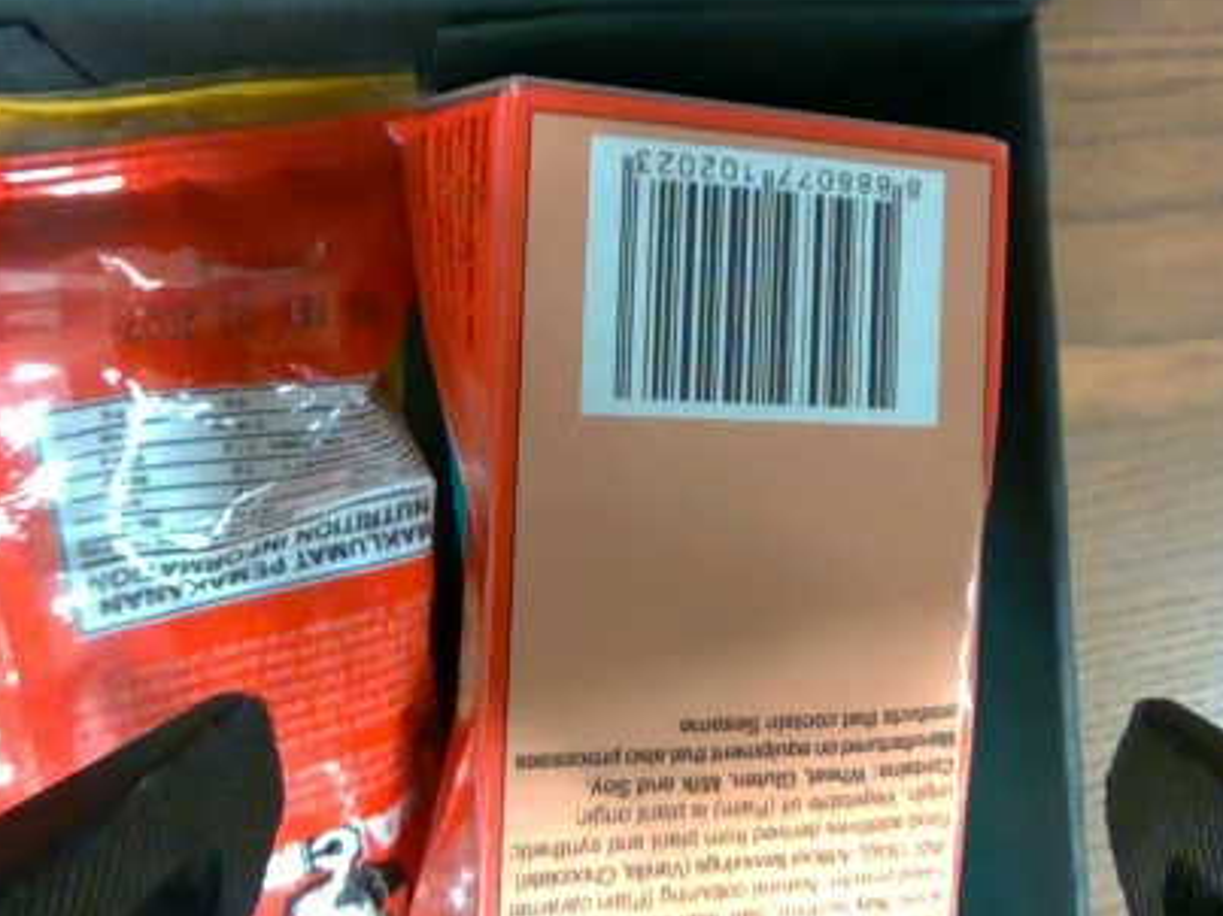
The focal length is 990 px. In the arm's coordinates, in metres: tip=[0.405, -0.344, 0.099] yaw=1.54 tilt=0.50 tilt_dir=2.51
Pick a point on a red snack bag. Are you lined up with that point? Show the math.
Red snack bag: at (68, 480)
Spot straight below the gripper: (649, 712)
Error right in the picture: about -0.062 m
Error up in the picture: about 0.023 m
Picture right, in the arm's axes = (cos(yaw), sin(yaw)) = (cos(1.54), sin(1.54)) = (0.031, 1.000)
Picture up, in the arm's axes = (-sin(yaw), cos(yaw)) = (-1.000, 0.031)
Move = error right * picture right + error up * picture up = -0.062 * (0.031, 1.000) + 0.023 * (-1.000, 0.031) = (-0.025, -0.061) m
New position = tip + move = (0.405, -0.344) + (-0.025, -0.061) = (0.380, -0.405) m
Length of the move = sqrt((-0.025)^2 + (-0.061)^2) = 0.066 m
Lined up (within 0.02 m)? 0.066 >= 0.02, so no
